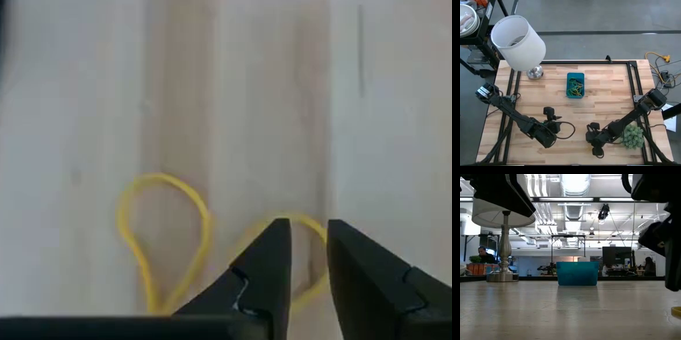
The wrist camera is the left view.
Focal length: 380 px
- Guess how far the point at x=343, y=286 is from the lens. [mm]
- Approximately 87 mm
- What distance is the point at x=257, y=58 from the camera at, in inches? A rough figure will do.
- Approximately 6 in
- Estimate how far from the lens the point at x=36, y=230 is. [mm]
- Approximately 156 mm
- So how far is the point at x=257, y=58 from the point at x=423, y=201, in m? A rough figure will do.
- Approximately 0.08 m
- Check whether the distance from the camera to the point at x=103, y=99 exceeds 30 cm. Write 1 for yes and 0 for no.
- 0
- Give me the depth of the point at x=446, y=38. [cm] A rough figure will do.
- Approximately 12 cm
